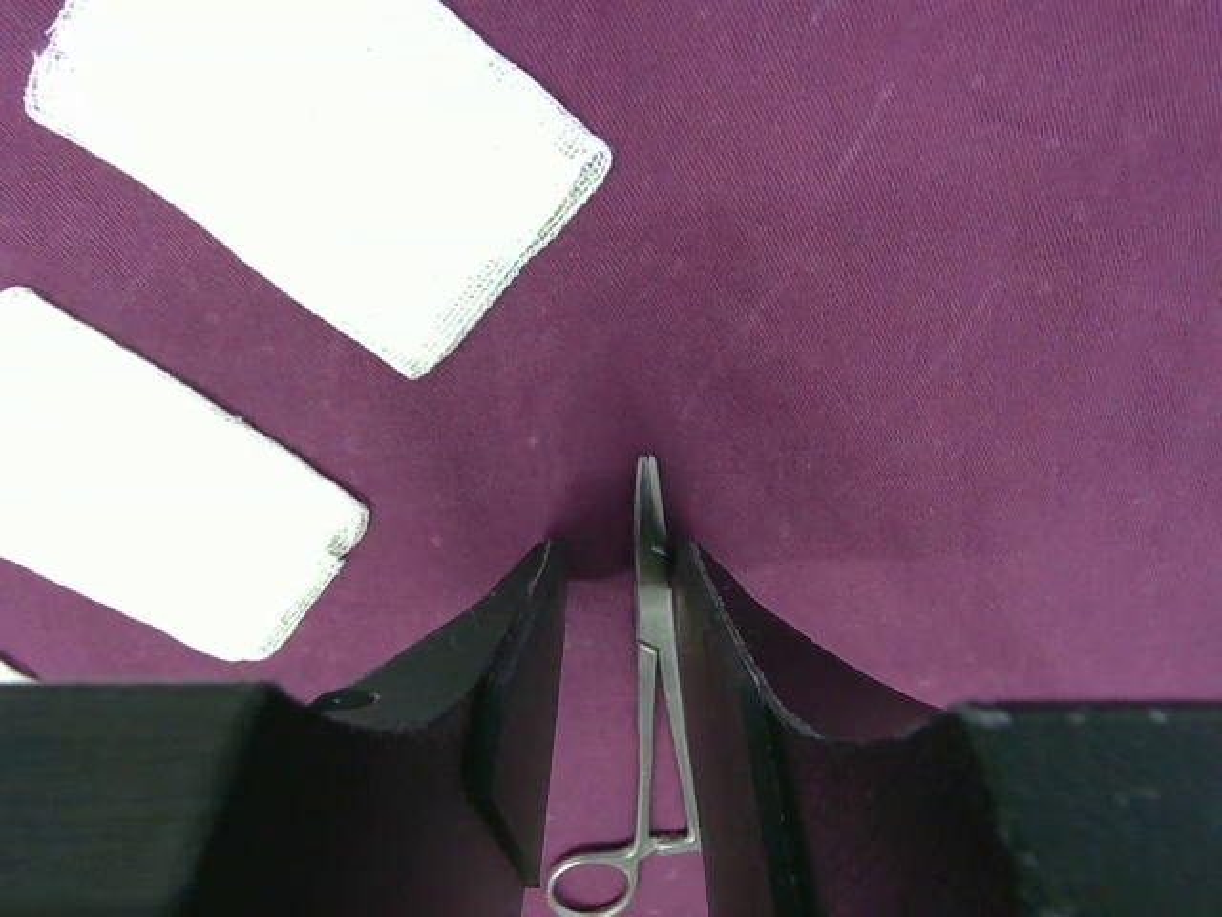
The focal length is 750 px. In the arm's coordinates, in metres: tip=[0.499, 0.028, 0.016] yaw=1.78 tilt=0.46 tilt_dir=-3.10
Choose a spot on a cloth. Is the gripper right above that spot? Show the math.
Cloth: at (888, 276)
Spot straight below the gripper: (619, 560)
Offset right in the image ≈ 0.046 m
Offset up in the image ≈ 0.056 m
Image right, in the arm's axes = (cos(yaw), sin(yaw)) = (cos(1.78), sin(1.78)) = (-0.208, 0.978)
Image up, in the arm's axes = (-sin(yaw), cos(yaw)) = (-0.978, -0.208)
Move = offset right × image right + offset up × image up = 0.046 × (-0.208, 0.978) + 0.056 × (-0.978, -0.208) = (-0.064, 0.033) m
Goal = tip + move = (0.499, 0.028) + (-0.064, 0.033) = (0.435, 0.061) m
Distance to move = √((-0.064)² + 0.033²) = 0.072 m
Lined up (within 0.02 m)? 0.072 ≥ 0.02, so no
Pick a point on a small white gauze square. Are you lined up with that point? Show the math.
Small white gauze square: at (146, 501)
Spot straight below the gripper: (619, 560)
Offset right in the image ≈ -0.086 m
Offset up in the image ≈ 0.017 m
Image right, in the arm's axes = (cos(yaw), sin(yaw)) = (cos(1.78), sin(1.78)) = (-0.208, 0.978)
Image up, in the arm's axes = (-sin(yaw), cos(yaw)) = (-0.978, -0.208)
Move = offset right × image right + offset up × image up = -0.086 × (-0.208, 0.978) + 0.017 × (-0.978, -0.208) = (0.001, -0.088) m
Goal = tip + move = (0.499, 0.028) + (0.001, -0.088) = (0.500, -0.060) m
Distance to move = √(0.001² + (-0.088)²) = 0.088 m
Lined up (within 0.02 m)? 0.088 ≥ 0.02, so no
